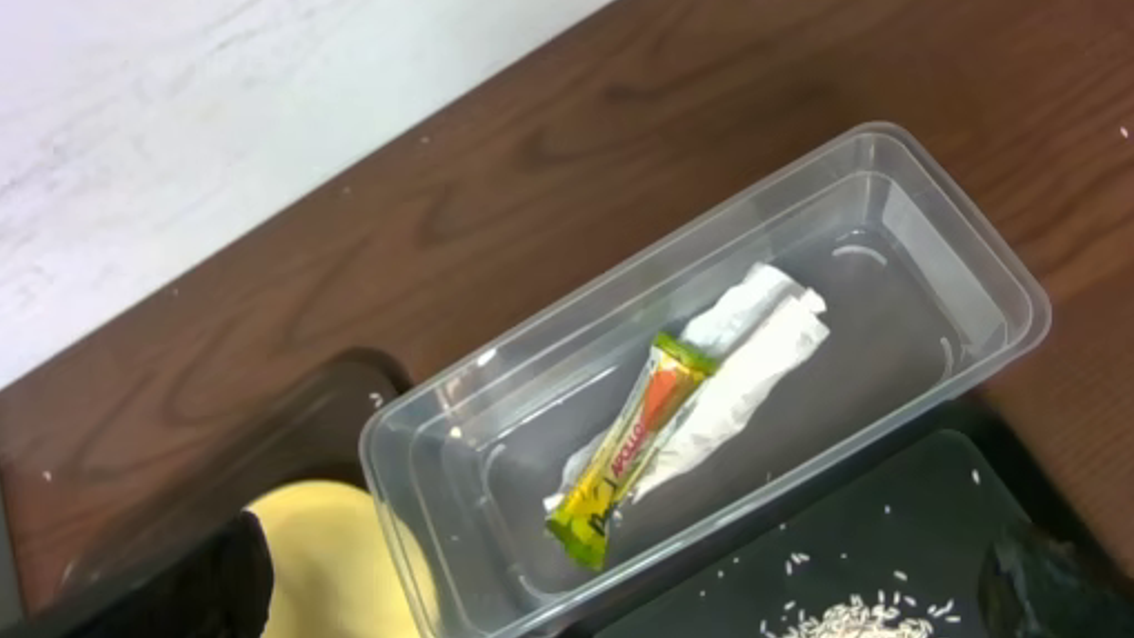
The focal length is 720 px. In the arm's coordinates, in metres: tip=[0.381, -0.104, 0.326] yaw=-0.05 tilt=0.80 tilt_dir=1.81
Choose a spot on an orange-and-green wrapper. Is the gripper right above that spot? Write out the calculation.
Orange-and-green wrapper: at (679, 370)
Going straight down, the gripper lands at: (783, 565)
Error right in the picture ≈ -0.052 m
Error up in the picture ≈ 0.109 m
Picture right, in the arm's axes = (cos(yaw), sin(yaw)) = (cos(-0.05), sin(-0.05)) = (0.999, -0.050)
Picture up, in the arm's axes = (-sin(yaw), cos(yaw)) = (0.050, 0.999)
Move = error right × picture right + error up × picture up = -0.052 × (0.999, -0.050) + 0.109 × (0.050, 0.999) = (-0.046, 0.111) m
Goal = tip + move = (0.381, -0.104) + (-0.046, 0.111) = (0.335, 0.007) m
Distance to move = √((-0.046)² + 0.111²) = 0.120 m
Lined up (within 0.02 m)? 0.120 ≥ 0.02, so no
